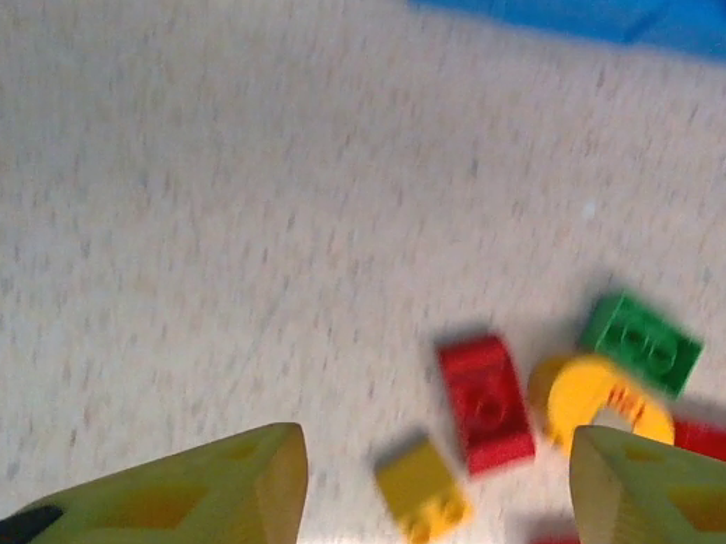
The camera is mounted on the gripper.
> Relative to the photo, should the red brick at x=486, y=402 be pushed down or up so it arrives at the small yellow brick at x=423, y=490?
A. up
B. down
B.
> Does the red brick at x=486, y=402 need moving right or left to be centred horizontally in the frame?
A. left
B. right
A.
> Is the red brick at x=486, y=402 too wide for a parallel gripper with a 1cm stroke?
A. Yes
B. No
A.
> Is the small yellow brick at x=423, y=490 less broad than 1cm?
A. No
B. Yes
A.
